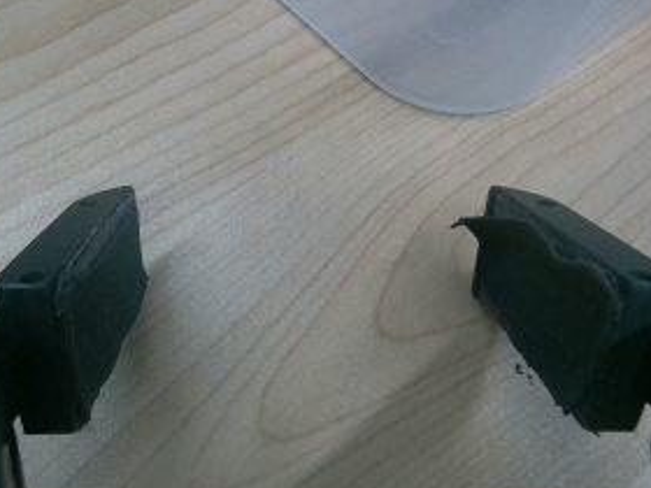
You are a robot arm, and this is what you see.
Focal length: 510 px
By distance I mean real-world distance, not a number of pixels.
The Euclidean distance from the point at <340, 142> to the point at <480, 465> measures 0.075 m.
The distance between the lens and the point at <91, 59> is 0.126 m.
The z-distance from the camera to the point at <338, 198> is 0.117 m.
